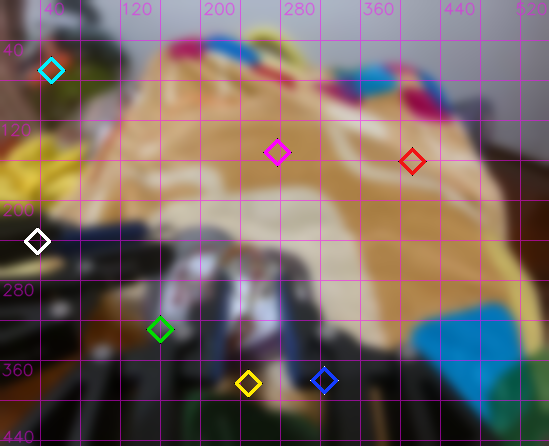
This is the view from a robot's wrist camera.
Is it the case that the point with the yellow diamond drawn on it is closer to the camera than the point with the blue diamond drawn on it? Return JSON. {"answer": false}
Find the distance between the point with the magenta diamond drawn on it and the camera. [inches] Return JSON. {"answer_in": 9.7}
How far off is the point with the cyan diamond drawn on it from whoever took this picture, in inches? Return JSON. {"answer_in": 34.0}
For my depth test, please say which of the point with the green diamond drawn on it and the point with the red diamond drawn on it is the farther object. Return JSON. {"answer": "point with the red diamond drawn on it"}
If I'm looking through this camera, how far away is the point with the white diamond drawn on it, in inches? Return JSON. {"answer_in": 4.0}
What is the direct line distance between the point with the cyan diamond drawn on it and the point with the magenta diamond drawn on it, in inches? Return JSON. {"answer_in": 60.5}
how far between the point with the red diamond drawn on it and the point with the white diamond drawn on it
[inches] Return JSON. {"answer_in": 18.5}
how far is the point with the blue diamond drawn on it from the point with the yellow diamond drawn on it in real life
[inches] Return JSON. {"answer_in": 3.2}
